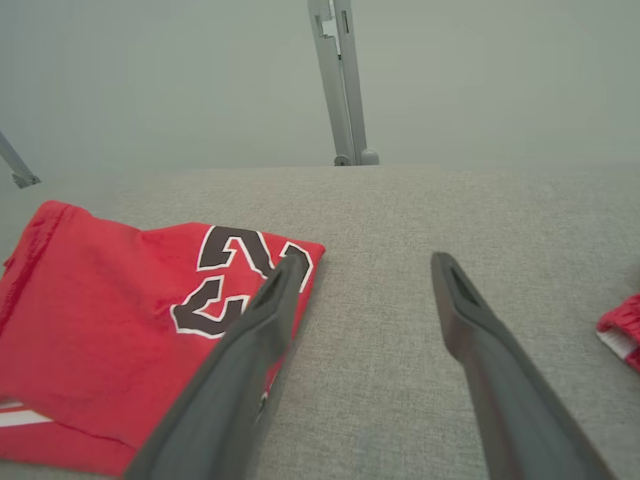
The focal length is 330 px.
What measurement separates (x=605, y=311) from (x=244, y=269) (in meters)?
0.230

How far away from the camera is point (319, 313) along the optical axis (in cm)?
23.1

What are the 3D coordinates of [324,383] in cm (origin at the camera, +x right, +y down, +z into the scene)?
(0.3, 8.3, 19.3)

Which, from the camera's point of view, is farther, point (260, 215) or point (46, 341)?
point (260, 215)

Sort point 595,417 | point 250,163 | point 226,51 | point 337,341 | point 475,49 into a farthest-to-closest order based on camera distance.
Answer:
point 250,163
point 226,51
point 475,49
point 337,341
point 595,417

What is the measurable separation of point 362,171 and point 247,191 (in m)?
0.141

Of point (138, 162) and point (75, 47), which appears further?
point (138, 162)

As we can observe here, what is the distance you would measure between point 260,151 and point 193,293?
61.5cm

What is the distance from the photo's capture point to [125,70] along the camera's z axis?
0.750 meters

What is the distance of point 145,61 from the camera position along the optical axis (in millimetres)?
720

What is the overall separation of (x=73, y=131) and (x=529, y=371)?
1.140 metres

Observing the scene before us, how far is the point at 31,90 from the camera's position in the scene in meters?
0.862

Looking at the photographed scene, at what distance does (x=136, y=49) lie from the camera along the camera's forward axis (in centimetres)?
70.9

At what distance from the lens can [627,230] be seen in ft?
0.768

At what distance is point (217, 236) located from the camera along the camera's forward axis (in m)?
0.243

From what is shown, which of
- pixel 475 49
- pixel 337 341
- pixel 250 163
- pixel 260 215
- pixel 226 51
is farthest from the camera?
pixel 250 163

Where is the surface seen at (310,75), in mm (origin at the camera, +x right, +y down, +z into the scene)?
(-19, -320, 639)

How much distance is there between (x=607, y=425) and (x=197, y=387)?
191 millimetres

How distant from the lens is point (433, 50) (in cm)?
55.7

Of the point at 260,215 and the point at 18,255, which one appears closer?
the point at 18,255

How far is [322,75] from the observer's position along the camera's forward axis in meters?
0.634

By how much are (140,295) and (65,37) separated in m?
0.829

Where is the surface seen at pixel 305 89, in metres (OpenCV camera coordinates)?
(-0.030, -0.303, 0.659)
